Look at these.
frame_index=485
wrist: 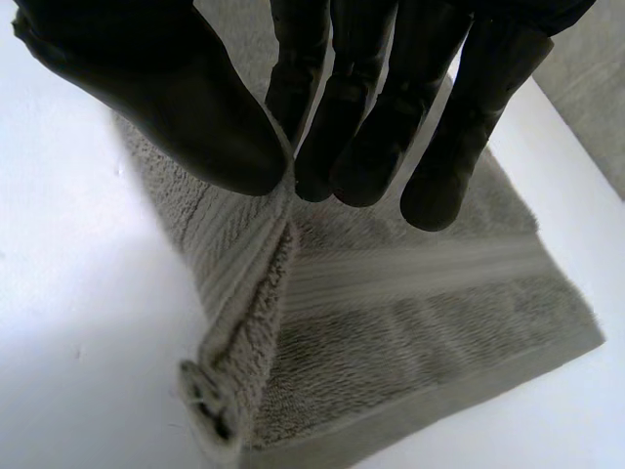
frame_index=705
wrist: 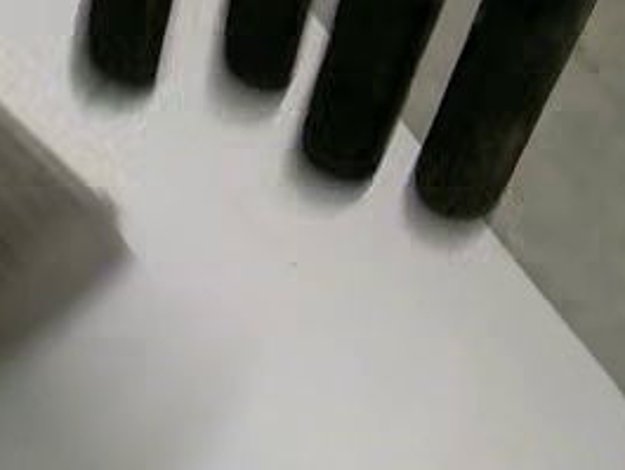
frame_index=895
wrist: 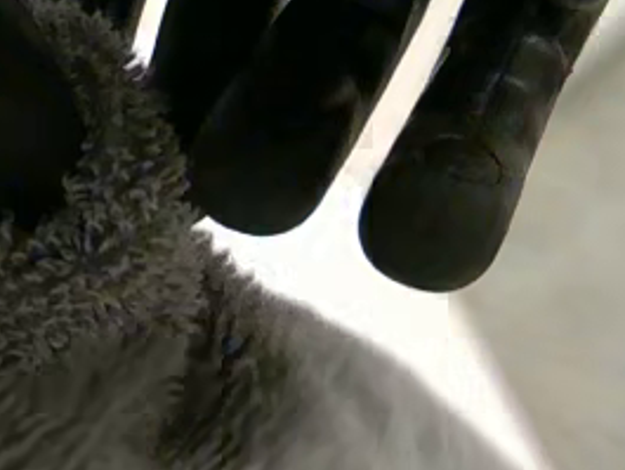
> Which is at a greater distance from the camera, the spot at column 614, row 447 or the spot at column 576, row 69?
The spot at column 576, row 69.
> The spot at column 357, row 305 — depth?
24.6 inches.
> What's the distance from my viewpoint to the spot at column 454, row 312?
31.6 inches.
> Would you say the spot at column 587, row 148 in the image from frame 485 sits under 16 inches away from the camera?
No.
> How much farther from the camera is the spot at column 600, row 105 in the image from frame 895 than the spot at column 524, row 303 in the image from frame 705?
9.1 inches.
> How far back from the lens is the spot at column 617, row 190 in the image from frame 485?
20.9 inches.
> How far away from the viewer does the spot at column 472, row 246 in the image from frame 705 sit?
23.7 inches.
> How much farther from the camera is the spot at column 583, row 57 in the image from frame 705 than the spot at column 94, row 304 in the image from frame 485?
17.1 inches.
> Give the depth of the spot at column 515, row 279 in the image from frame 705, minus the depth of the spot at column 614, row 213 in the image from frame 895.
-6.3 inches.
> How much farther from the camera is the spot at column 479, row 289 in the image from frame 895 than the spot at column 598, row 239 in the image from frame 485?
15.8 inches.
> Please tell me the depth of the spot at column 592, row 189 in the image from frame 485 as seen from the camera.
19.7 inches.
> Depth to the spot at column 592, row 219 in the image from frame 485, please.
18.0 inches.
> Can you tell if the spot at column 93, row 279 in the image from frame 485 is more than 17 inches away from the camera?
No.
